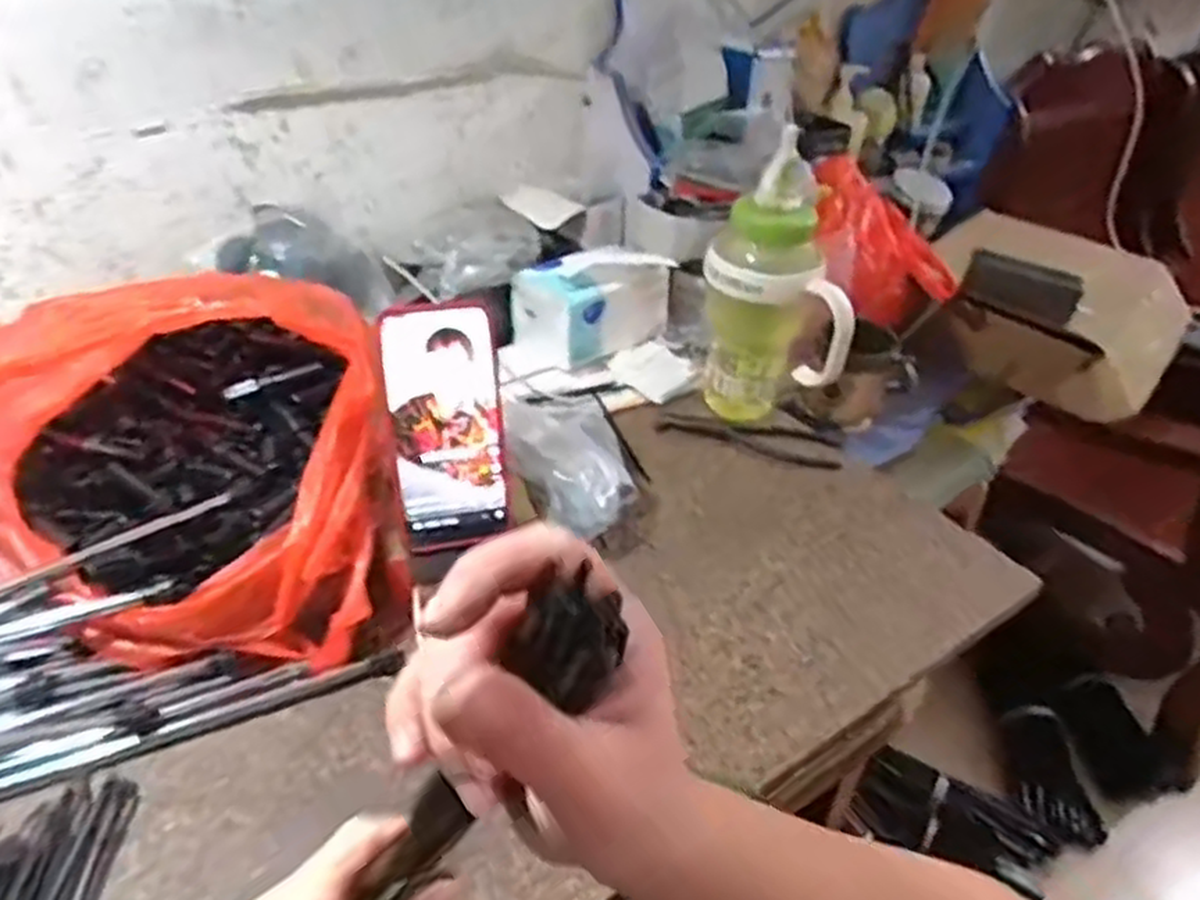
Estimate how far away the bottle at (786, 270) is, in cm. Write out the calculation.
Edge pixels: (783, 127), (783, 384)
Actual size across the line of sight ≈ 23.3 cm
Apparent size = 384 − 127 = 257 px
Focal length ≈ 850 px
Distance = focal length × actual size ÷ apparent size = 850 × 23.3 ÷ 257 = 77.1 cm
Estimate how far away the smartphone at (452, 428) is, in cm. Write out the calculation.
Edge pixels: (431, 304), (465, 547)
Actual size across the line of sight ≈ 16.6 cm
Apparent size = √((465 − 431)² + (547 − 304)²) = 245 px
Distance = focal length × actual size ÷ apparent size = 850 × 16.6 ÷ 245 = 57.6 cm
